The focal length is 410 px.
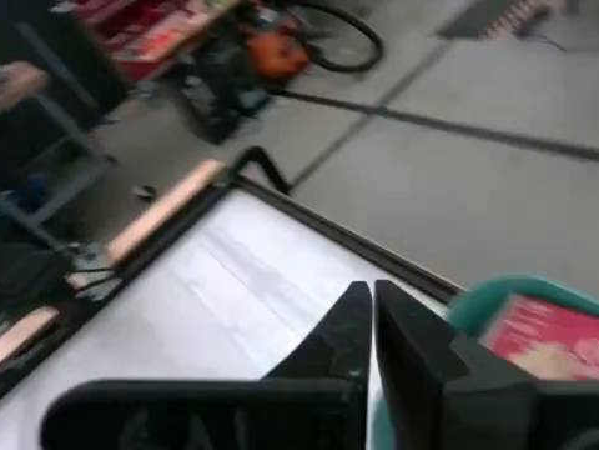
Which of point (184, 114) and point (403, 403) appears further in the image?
point (184, 114)

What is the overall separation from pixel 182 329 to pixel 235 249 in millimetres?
152

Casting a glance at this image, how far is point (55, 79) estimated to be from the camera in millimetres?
3832

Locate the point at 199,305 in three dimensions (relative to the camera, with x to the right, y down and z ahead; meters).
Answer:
(-0.154, 0.124, 0.634)

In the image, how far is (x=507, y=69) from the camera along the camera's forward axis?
6.871 feet

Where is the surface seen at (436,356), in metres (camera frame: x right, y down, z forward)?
(0.022, 0.021, 0.063)

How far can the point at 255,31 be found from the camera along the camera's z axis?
2.978 m

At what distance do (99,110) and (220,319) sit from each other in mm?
4169

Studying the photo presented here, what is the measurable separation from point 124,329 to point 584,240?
1375 millimetres

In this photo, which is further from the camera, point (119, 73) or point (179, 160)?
point (119, 73)

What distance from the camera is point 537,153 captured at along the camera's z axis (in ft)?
5.301

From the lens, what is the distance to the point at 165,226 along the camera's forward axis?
2.664 ft

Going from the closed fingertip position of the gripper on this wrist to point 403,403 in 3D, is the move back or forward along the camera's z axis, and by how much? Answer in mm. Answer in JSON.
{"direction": "back", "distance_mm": 33}

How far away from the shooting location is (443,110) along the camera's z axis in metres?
2.110

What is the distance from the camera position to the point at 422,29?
2.864m

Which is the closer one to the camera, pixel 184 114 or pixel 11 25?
pixel 184 114

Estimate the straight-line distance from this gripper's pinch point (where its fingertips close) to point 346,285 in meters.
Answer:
0.431

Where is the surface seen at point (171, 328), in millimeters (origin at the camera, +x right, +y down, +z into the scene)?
(-193, 157, 628)

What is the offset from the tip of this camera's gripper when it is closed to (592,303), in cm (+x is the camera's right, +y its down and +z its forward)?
(18.6, 3.5, 15.8)

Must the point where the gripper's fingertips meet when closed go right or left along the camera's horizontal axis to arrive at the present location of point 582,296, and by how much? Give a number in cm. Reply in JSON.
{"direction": "right", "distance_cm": 18.3}

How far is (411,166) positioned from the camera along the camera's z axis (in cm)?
192.3

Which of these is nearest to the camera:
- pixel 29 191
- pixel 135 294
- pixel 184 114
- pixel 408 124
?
pixel 135 294

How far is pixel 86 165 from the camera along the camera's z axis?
112.42 inches

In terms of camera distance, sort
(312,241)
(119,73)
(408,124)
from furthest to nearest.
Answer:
(119,73), (408,124), (312,241)

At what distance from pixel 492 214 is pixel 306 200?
939 mm

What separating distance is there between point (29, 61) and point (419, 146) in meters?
3.565

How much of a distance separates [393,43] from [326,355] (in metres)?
3.228
